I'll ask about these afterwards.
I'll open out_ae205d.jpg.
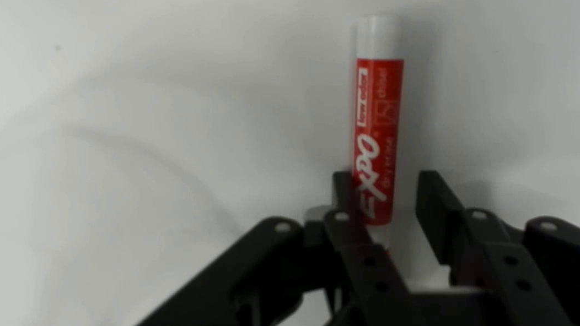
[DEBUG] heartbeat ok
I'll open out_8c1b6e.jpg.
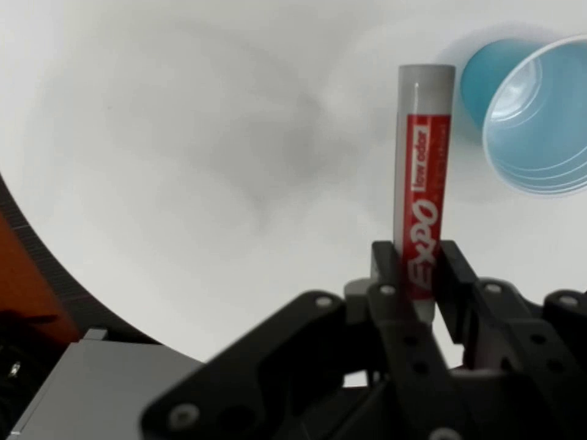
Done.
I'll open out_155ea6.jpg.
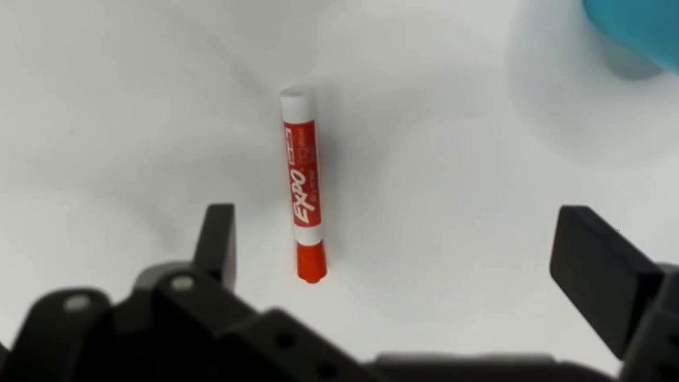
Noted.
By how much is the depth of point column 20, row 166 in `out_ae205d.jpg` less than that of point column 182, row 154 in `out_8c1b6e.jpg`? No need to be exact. 217 mm.
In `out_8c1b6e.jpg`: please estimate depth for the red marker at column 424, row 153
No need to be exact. Approximately 141 mm.
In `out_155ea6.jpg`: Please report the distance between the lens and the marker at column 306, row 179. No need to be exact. Approximately 340 mm.
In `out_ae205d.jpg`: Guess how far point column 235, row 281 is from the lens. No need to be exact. Approximately 98 mm.
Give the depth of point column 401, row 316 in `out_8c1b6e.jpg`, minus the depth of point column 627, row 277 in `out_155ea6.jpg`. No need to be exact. -22 mm.
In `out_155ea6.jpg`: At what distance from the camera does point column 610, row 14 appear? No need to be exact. Approximately 303 mm.
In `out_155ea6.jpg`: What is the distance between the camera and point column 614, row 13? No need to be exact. Approximately 299 mm.
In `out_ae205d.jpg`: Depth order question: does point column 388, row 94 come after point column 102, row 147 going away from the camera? No.
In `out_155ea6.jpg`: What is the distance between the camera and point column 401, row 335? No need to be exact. Approximately 421 mm.
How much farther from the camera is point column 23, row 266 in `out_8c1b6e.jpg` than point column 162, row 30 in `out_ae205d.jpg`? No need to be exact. 1219 mm.
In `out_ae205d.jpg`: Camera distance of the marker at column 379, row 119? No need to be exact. Approximately 143 mm.
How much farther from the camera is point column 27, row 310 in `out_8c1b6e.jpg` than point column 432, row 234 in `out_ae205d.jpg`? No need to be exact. 1325 mm.
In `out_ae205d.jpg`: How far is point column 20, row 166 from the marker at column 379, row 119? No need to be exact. Approximately 158 mm.
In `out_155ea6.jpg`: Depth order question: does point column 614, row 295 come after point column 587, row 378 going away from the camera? Yes.
